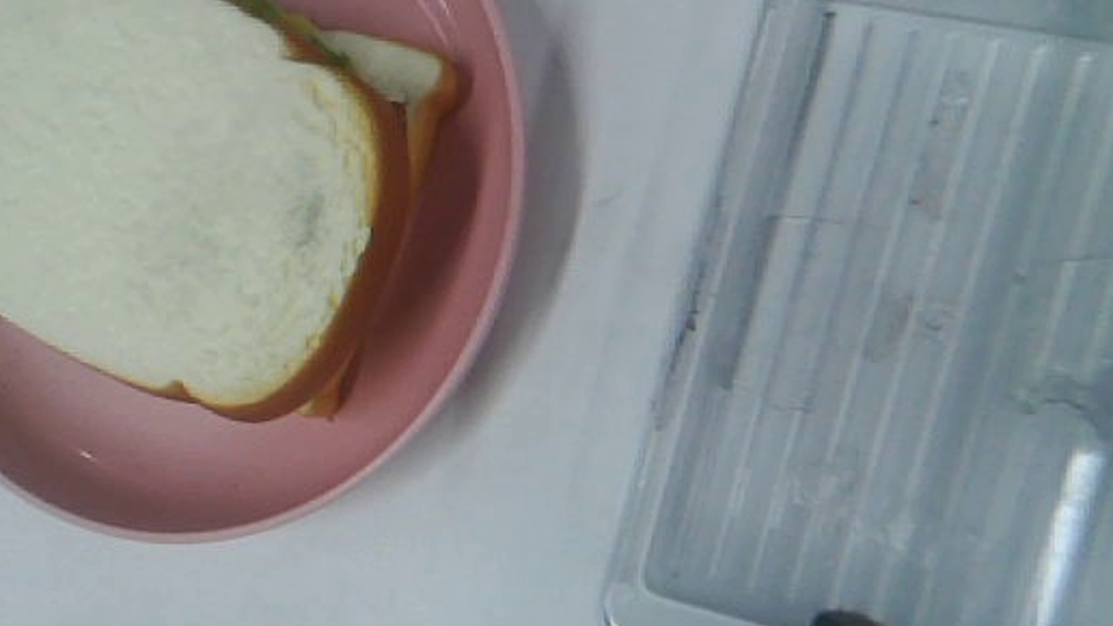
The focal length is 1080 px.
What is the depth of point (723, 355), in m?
0.301
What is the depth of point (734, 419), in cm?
30.2
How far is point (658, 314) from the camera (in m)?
0.306
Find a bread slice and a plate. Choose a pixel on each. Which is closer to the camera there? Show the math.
Bread slice: at (160, 186), depth ≈ 27.7 cm
Plate: at (126, 460), depth ≈ 33.5 cm
Comparison: 27.7 < 33.5
Closer to the camera: bread slice
